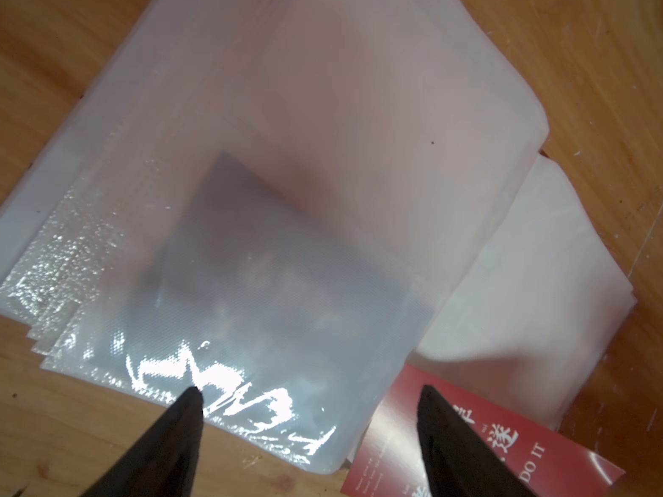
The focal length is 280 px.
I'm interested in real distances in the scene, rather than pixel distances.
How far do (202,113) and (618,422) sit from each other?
47.9 centimetres

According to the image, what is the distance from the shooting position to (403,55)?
15.8 cm

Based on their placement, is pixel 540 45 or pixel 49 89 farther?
pixel 540 45

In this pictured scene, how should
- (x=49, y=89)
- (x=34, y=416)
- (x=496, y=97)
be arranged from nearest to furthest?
(x=49, y=89) < (x=34, y=416) < (x=496, y=97)

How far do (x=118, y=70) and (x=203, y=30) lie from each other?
4.1 cm

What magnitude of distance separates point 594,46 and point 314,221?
0.790 feet

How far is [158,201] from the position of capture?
0.423 feet

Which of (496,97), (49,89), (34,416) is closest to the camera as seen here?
(49,89)

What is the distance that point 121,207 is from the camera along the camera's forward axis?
0.124 m

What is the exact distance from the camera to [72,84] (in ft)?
0.364

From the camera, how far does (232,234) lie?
143 mm

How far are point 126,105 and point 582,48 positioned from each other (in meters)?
0.295

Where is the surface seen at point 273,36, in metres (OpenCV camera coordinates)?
(-0.028, -0.096, 0.133)

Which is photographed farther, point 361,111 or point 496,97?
point 496,97

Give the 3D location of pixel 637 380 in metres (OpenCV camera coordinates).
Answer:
(0.320, 0.130, 0.332)

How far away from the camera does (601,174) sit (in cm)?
24.7

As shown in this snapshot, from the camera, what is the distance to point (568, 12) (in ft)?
0.669

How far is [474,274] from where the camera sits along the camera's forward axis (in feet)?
0.658

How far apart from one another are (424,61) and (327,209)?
96 millimetres

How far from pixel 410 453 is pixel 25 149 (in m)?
0.278

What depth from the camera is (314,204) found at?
15.4cm

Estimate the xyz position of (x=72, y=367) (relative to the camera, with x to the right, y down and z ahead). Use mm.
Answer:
(-128, 55, 130)
